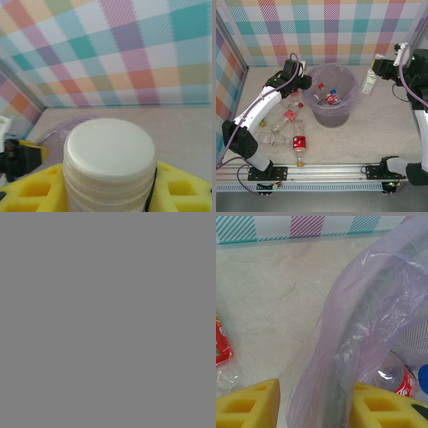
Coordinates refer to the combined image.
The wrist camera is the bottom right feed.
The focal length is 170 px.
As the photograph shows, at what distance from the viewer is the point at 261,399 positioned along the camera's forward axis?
6.6 centimetres

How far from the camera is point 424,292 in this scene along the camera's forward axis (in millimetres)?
93

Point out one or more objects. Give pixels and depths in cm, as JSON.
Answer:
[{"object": "lavender bag", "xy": [375, 304], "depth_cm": 7.3}]

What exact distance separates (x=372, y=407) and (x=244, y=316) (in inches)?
12.81

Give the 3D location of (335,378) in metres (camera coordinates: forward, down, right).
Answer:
(0.061, 0.020, 0.005)

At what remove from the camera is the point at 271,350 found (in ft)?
1.082

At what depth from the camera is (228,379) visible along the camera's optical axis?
0.293m

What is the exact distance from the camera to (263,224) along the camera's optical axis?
40.1 cm

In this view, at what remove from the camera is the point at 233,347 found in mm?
314

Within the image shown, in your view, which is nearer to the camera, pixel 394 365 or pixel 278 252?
pixel 394 365

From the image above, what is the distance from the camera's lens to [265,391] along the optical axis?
0.072 metres

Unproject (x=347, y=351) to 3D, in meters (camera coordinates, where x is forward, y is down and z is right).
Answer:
(0.064, 0.011, 0.009)

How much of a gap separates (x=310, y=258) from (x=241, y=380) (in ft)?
1.041

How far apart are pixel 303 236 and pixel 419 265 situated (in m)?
0.451

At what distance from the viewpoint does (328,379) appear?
0.062 metres

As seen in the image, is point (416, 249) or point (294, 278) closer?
point (416, 249)

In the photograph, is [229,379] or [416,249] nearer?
[416,249]

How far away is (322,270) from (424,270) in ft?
1.187
